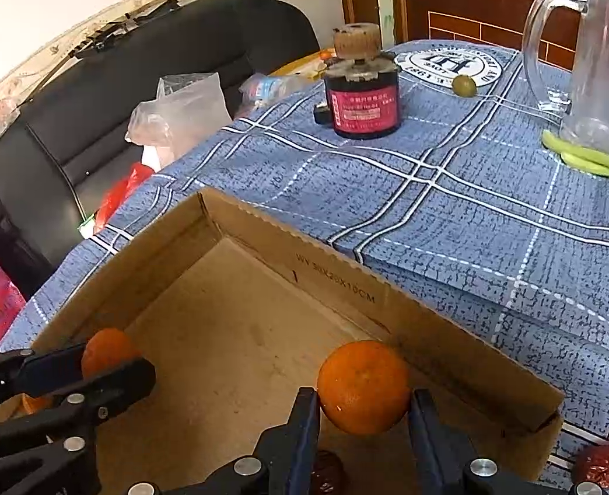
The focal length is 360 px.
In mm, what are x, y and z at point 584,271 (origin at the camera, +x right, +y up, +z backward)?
(144, -7, -144)

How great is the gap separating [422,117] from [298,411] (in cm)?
26.7

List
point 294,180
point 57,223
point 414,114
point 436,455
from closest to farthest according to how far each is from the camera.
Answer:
point 436,455
point 294,180
point 414,114
point 57,223

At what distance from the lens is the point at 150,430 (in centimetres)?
14.2

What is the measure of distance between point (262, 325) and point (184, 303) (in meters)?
0.05

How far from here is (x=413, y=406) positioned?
9.6 centimetres

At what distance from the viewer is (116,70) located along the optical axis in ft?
2.63

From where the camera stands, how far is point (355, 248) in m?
0.17

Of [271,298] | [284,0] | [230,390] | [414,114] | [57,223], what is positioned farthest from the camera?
[284,0]

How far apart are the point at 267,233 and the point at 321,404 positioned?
0.09 metres

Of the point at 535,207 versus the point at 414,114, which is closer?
the point at 535,207

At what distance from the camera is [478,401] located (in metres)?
0.11

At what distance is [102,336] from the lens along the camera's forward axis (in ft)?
0.49

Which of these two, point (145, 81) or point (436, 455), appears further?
point (145, 81)

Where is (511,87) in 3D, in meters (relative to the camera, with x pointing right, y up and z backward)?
(0.205, 0.178, -0.304)

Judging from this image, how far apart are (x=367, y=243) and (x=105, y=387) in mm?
137

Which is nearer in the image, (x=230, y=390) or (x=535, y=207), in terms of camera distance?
(x=230, y=390)

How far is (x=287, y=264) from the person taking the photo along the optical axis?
6.80 inches

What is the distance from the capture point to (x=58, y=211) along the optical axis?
0.80m

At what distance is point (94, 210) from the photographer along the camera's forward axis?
848 millimetres

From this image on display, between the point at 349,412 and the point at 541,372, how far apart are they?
3.61 inches

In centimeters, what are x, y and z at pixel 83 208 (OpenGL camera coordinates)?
(-59.6, 12.7, -83.1)

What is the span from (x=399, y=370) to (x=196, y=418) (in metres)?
0.10
